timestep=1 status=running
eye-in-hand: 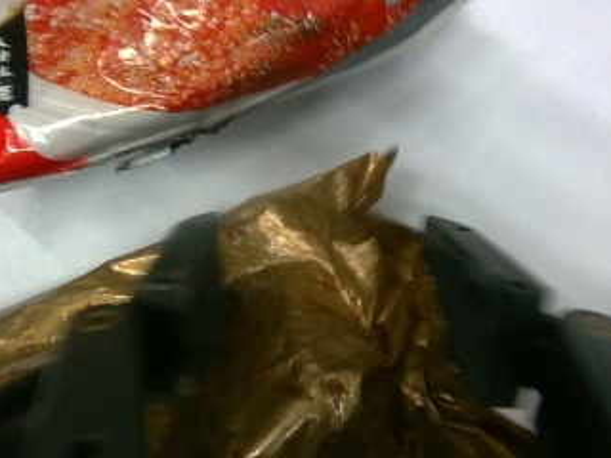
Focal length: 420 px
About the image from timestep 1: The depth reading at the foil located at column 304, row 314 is 8.7 cm.
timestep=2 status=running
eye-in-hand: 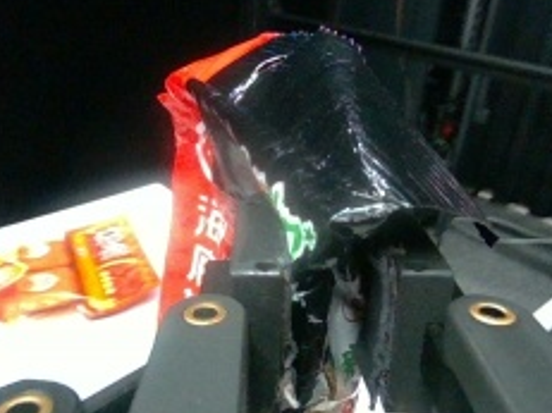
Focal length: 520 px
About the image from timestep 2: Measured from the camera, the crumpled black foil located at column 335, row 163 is 9.2 cm away.
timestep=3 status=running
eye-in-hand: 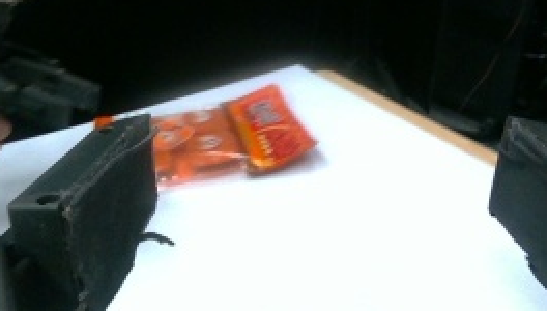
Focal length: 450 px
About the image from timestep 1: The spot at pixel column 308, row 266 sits 8.5 cm from the camera.
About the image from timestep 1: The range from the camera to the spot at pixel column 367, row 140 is 12.0 cm.
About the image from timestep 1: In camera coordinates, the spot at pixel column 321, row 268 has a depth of 8.5 cm.
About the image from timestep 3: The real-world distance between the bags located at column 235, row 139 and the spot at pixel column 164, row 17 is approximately 81.5 cm.
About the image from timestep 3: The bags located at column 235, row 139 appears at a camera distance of 54.5 cm.
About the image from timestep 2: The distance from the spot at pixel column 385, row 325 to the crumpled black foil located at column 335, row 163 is 2.9 cm.
